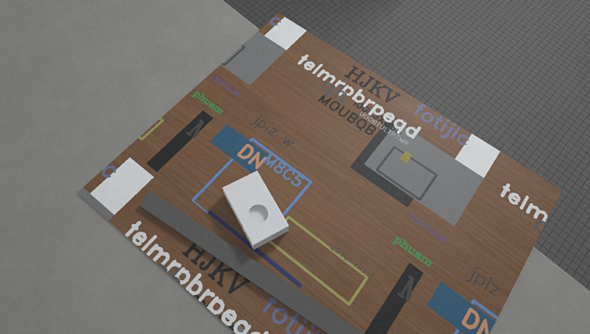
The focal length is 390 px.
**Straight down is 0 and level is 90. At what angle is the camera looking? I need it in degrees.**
25°.

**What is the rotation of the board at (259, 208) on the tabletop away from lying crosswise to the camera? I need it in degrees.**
60°.

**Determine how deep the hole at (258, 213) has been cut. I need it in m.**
0.005 meters.

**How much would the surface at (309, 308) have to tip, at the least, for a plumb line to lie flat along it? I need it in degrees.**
90°.

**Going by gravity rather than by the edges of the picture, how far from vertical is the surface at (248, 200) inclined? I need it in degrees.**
90°.

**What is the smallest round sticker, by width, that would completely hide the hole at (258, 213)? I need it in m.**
0.020 meters.

